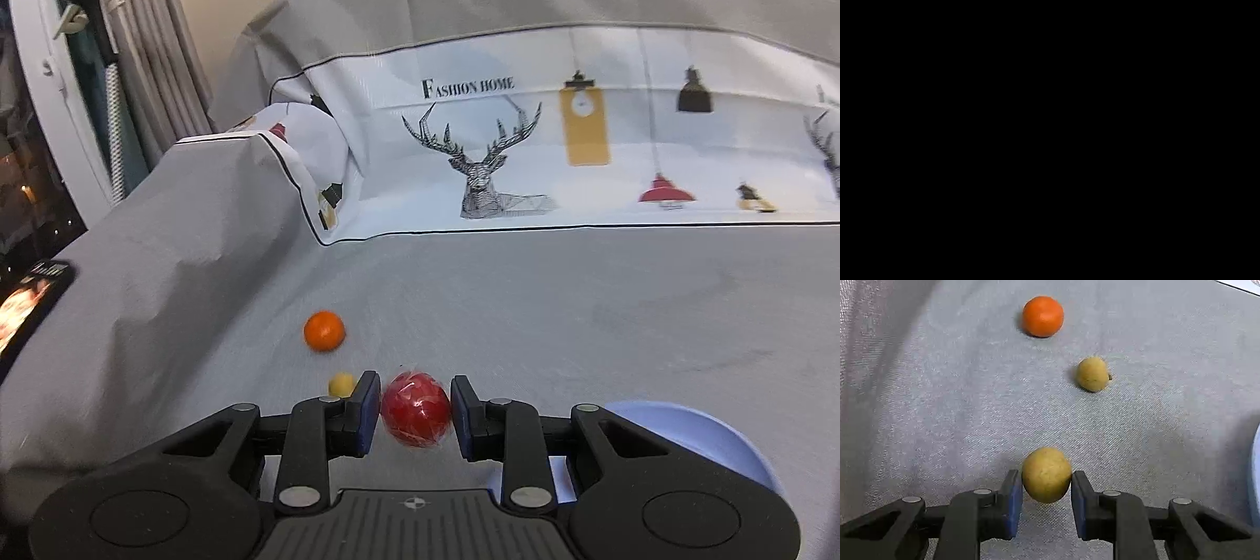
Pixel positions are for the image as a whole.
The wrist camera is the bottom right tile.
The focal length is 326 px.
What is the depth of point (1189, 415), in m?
0.263
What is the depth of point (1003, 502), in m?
0.107
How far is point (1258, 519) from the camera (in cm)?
18.4
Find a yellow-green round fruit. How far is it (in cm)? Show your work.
Location: (1046, 474)
Endpoints: (1021, 475), (1071, 475)
Span in the image = 1071 - 1021 = 50 px
Actual span ≈ 2.3 cm
Distance from the camera = focal length · actual span / span in the image = 326 · 2.3 / 50 = 15.0 cm
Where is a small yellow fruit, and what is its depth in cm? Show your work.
Location: (1092, 373)
Endpoints: (1085, 358), (1097, 392)
Span in the image = √((1097 - 1085)² + (392 - 358)²) = 36 px
Actual span ≈ 2.8 cm
Distance from the camera = focal length · actual span / span in the image = 326 · 2.8 / 36 = 25.4 cm
